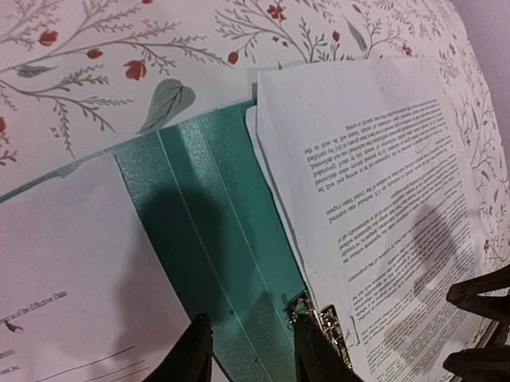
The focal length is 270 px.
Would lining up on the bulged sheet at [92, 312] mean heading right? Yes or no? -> no
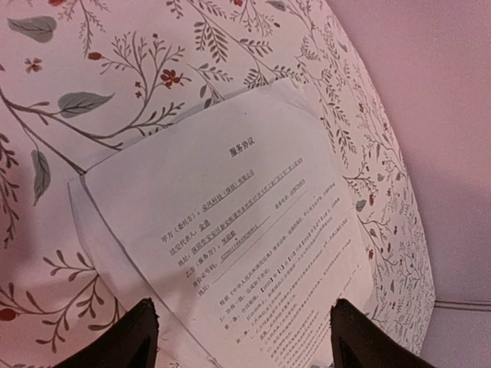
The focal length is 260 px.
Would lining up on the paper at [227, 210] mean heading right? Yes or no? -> no
